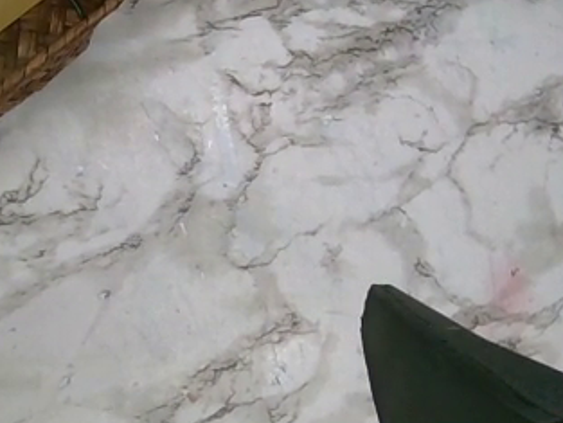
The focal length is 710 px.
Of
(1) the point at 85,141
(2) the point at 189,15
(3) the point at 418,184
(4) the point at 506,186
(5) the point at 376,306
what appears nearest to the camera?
(5) the point at 376,306

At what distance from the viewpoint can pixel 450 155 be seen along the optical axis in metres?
0.431

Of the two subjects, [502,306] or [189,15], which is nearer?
[189,15]

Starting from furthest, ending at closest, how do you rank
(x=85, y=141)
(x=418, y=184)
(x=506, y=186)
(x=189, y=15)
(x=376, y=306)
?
(x=506, y=186), (x=418, y=184), (x=189, y=15), (x=85, y=141), (x=376, y=306)

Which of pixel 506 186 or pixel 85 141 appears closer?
pixel 85 141

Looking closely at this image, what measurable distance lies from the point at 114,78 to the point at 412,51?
7.12 inches

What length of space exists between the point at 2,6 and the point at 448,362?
0.273 m

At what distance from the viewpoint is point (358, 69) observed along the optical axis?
40.2cm

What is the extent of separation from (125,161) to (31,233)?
0.186 feet

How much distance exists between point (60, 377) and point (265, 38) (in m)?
0.201

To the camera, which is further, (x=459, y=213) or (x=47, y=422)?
(x=459, y=213)

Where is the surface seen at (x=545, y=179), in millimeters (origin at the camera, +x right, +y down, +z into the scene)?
(163, -20, 467)

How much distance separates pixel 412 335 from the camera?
12.0 centimetres

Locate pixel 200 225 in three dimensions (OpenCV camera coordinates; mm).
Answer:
(-41, 7, 351)

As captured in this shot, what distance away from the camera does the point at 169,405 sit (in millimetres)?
338

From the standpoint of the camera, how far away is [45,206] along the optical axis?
0.313 meters

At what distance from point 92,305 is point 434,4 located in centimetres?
26.6

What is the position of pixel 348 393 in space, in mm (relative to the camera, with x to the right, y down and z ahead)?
(35, 98, 388)

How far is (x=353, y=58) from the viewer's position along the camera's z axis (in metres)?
0.401

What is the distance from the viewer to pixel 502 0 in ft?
1.503

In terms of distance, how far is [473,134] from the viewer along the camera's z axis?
0.441 meters

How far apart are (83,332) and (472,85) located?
0.273 meters

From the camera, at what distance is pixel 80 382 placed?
0.317 meters
